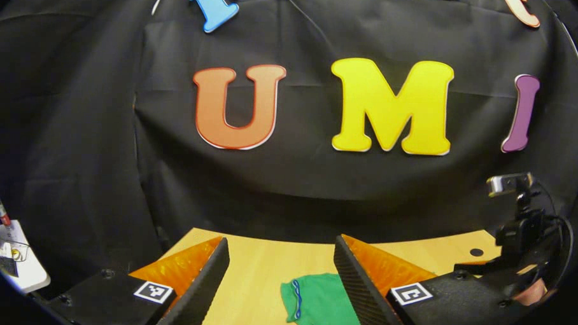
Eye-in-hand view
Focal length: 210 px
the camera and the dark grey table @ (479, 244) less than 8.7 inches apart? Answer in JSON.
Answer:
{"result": null}
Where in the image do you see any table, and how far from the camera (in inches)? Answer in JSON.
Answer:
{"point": [251, 290], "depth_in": 16}
